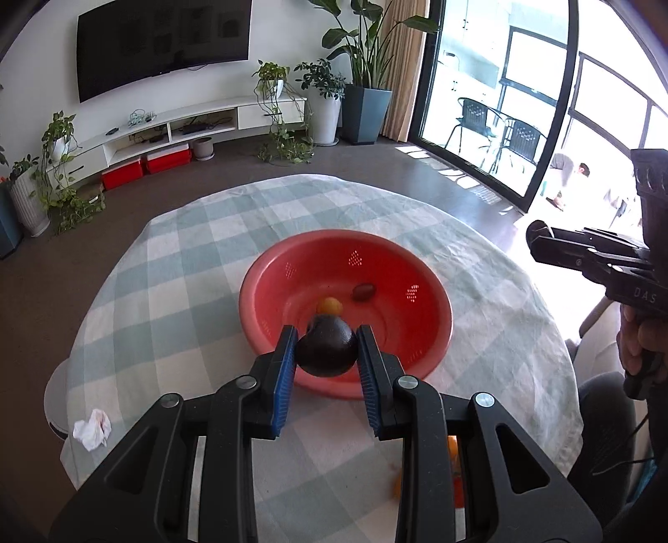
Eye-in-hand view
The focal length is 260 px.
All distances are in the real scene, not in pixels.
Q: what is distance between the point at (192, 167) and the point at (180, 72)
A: 0.935 m
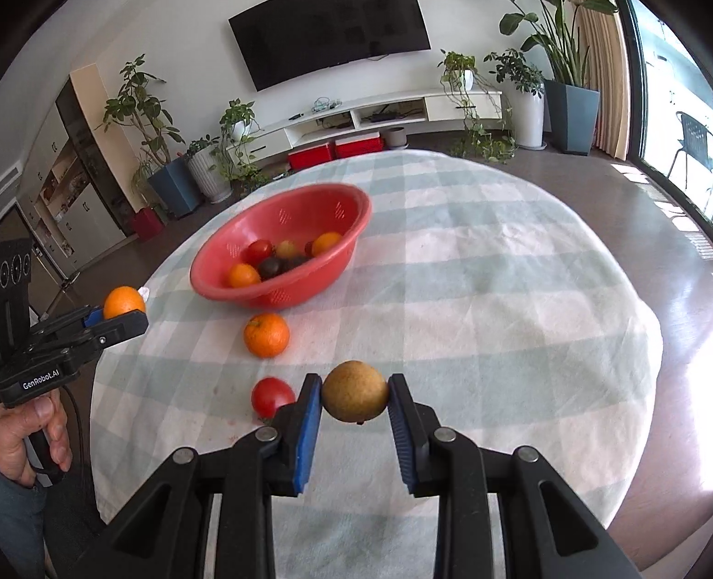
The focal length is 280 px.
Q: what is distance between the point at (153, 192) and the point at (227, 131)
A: 1.140 m
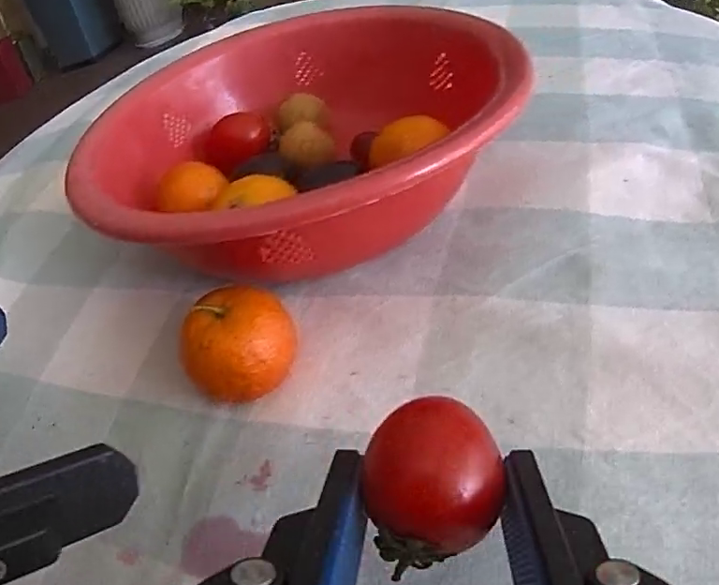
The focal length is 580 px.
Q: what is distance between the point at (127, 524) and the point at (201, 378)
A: 0.053 m
